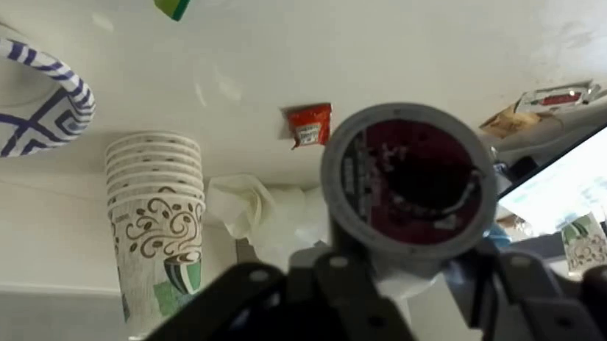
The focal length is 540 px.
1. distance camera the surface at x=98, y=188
The camera is 0.576 m from the surface at x=98, y=188.
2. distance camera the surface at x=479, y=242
The camera is 0.139 m from the surface at x=479, y=242.
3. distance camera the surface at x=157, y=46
The camera is 0.367 m from the surface at x=157, y=46.
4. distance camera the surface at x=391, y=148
The camera is 0.152 m from the surface at x=391, y=148.
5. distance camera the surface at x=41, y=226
The camera is 0.544 m from the surface at x=41, y=226.
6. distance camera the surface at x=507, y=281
The camera is 0.119 m from the surface at x=507, y=281.
